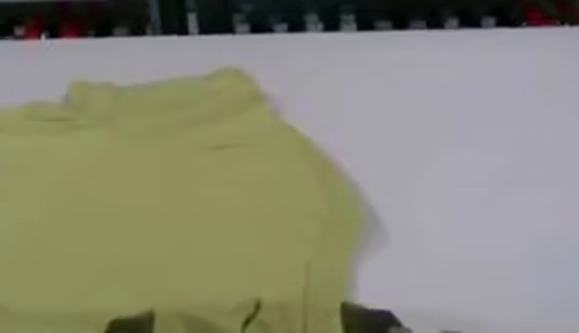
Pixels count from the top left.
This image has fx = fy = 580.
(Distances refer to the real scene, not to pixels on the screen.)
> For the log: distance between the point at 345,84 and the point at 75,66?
around 24.7 cm
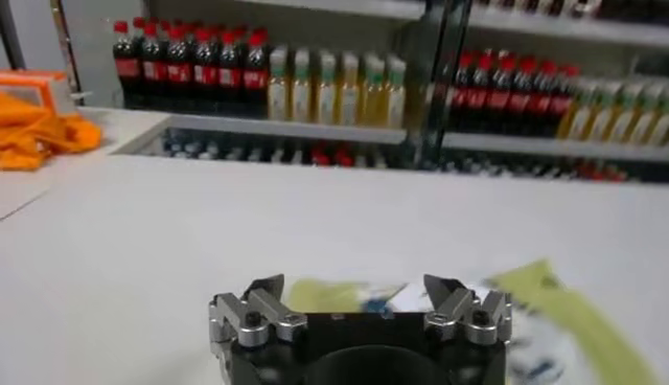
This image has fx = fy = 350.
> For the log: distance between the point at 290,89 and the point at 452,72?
around 46.1 cm
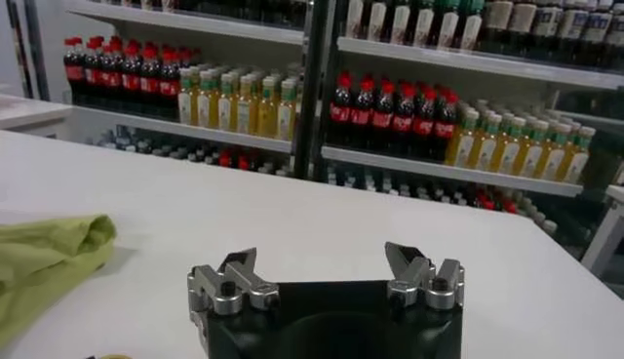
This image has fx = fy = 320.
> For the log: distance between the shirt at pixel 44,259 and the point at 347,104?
around 91.5 cm
